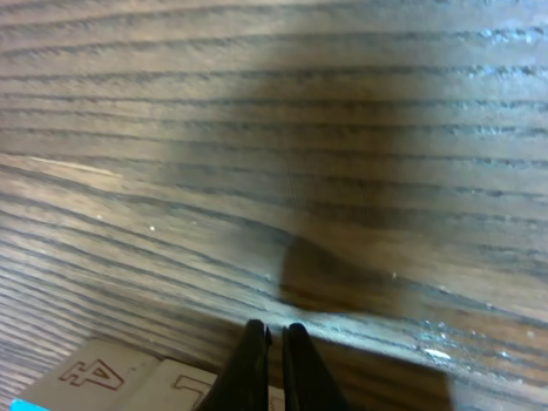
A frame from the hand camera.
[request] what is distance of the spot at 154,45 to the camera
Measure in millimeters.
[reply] 104 millimeters.
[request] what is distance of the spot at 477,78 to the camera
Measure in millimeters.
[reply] 84 millimeters.
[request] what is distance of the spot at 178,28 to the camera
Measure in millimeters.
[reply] 101 millimeters.
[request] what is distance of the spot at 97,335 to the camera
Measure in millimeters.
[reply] 133 millimeters.
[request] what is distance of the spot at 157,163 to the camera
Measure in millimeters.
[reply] 111 millimeters.
